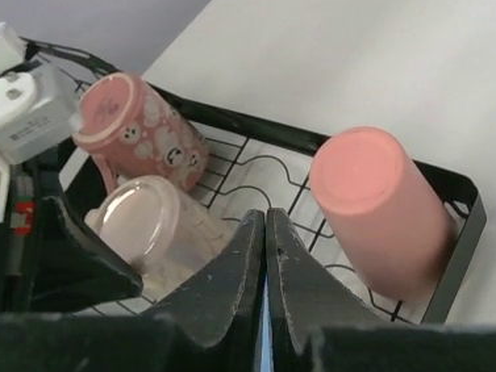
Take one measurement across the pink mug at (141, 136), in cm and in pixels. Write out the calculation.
Real size: about 9.2 cm
Edges: (102, 178), (169, 107)
Apparent size = sqrt((169 - 102)^2 + (178 - 107)^2) = 98 px
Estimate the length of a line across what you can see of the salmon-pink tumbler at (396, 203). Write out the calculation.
Real size: about 6.8 cm
Edges: (338, 241), (428, 183)
Apparent size = sqrt((428 - 338)^2 + (241 - 183)^2) = 107 px
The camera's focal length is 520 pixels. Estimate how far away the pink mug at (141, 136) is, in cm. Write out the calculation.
Distance = focal length * real size / apparent size = 520 * 9.2 / 98 = 48.8 cm
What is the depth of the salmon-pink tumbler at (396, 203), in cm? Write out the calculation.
Distance = focal length * real size / apparent size = 520 * 6.8 / 107 = 33.0 cm
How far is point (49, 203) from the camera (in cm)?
27.4
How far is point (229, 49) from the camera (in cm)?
67.5
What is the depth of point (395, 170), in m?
0.300
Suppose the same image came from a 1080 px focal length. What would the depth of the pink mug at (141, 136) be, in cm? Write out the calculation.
Distance = focal length * real size / apparent size = 1080 * 9.2 / 98 = 101.4 cm
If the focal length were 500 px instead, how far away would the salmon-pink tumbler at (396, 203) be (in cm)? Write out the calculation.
Distance = focal length * real size / apparent size = 500 * 6.8 / 107 = 31.8 cm
